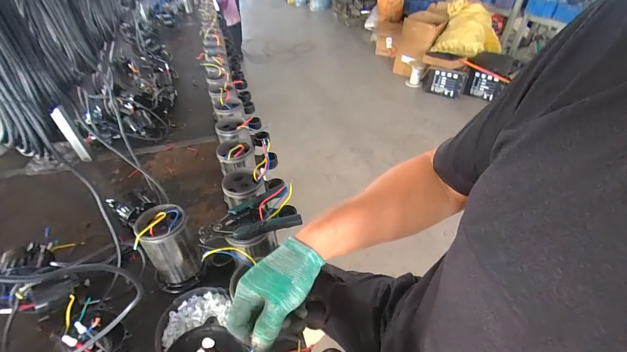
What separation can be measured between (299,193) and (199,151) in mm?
956

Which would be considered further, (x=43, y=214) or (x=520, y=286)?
(x=43, y=214)

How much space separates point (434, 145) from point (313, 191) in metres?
1.10

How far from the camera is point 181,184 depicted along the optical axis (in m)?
0.91

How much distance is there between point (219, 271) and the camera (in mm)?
633

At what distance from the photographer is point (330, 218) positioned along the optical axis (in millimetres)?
379

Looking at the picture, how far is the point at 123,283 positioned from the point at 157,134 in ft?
2.04

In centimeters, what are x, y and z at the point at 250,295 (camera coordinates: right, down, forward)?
(-7.4, 14.0, 33.5)

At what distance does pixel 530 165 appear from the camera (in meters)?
0.21

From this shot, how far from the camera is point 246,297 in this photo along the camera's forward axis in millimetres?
335

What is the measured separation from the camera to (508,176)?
8.95 inches

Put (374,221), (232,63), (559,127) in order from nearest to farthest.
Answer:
(559,127), (374,221), (232,63)

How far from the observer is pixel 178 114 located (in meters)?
1.19

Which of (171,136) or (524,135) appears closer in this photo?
(524,135)

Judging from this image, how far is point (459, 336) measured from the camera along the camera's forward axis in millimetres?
256

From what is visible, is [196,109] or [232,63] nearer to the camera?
[196,109]

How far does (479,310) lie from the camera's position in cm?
23.5

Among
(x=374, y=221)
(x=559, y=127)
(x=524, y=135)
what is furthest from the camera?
(x=374, y=221)

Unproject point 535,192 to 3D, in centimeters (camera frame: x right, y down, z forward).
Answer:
(15.6, 1.2, 20.2)

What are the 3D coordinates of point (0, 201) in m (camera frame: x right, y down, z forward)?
(-0.921, 0.075, 0.845)

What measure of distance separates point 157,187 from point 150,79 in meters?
0.81

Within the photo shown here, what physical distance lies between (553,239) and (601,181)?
0.142 feet

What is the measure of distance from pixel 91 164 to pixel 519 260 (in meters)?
1.22
